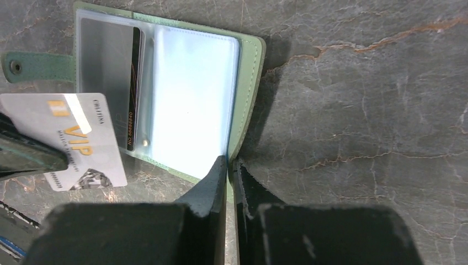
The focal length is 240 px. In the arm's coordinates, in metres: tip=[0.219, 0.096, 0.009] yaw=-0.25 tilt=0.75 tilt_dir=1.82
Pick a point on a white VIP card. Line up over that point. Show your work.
White VIP card: at (64, 120)
Where the gripper would land: (234, 156)
Offset right in the picture ≈ -0.098 m
Offset up in the picture ≈ 0.024 m
Picture right, in the arm's axes = (cos(yaw), sin(yaw)) = (cos(-0.25), sin(-0.25)) = (0.969, -0.247)
Picture up, in the arm's axes = (-sin(yaw), cos(yaw)) = (0.247, 0.969)
Move = offset right · picture right + offset up · picture up = -0.098 · (0.969, -0.247) + 0.024 · (0.247, 0.969) = (-0.089, 0.047) m
Goal = tip + move = (0.219, 0.096) + (-0.089, 0.047) = (0.130, 0.143) m
Distance to move = √((-0.089)² + 0.047²) = 0.101 m
Lined up to begin with (within 0.02 m)? 0.101 ≥ 0.02, so no
